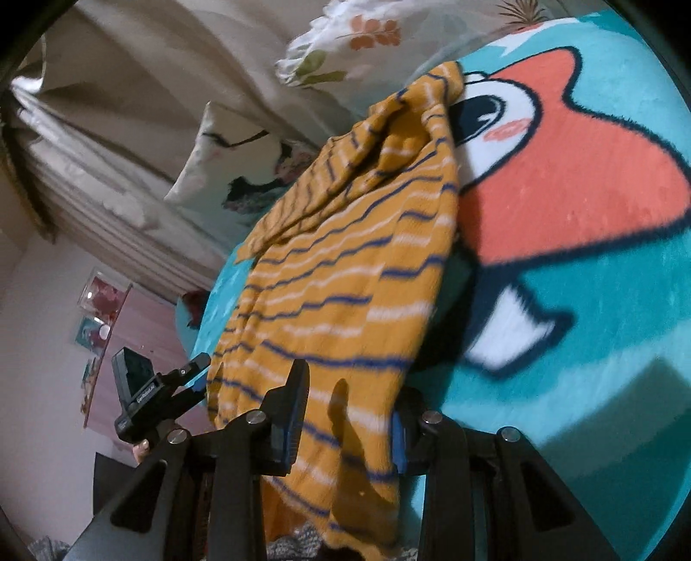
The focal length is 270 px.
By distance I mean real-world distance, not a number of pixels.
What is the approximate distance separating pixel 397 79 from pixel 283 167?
0.306 meters

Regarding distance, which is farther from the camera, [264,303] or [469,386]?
[264,303]

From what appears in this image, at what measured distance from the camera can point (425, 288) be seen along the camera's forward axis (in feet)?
0.345

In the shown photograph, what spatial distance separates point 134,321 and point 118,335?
17.4 centimetres

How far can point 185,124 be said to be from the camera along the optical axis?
45.1 centimetres

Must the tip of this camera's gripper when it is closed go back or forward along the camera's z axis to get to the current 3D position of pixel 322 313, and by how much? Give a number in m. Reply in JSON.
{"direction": "forward", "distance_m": 0.046}

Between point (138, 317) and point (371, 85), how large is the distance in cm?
204.0

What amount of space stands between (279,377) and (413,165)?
18.7 cm

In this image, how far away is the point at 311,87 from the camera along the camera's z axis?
373 millimetres

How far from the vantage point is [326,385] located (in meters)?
0.134

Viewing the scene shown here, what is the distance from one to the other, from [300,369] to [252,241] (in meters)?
0.352

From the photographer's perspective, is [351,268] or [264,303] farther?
[264,303]

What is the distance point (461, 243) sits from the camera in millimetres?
128

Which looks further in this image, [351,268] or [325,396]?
[351,268]

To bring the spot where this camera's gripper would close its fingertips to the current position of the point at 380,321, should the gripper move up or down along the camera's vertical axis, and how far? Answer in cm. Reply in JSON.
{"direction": "up", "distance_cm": 2.5}

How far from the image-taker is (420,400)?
89 mm

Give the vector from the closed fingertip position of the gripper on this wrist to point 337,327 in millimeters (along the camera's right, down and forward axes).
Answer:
(-4, -18, 26)

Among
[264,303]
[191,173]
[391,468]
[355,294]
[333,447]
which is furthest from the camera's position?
[191,173]

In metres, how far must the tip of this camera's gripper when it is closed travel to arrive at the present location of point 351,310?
0.037

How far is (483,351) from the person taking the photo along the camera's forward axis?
9.4cm

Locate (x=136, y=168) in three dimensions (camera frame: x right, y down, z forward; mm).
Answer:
(-651, -403, 576)

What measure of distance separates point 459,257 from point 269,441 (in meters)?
0.117

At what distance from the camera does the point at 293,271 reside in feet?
0.881

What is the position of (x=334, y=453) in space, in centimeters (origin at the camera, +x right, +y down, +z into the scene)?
(-0.4, 7.2, 10.6)

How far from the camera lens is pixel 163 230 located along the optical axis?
0.827 meters

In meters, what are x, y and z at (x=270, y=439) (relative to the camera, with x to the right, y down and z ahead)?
(-0.023, 0.045, 0.073)

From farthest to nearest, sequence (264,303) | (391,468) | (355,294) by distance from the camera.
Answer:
(264,303), (355,294), (391,468)
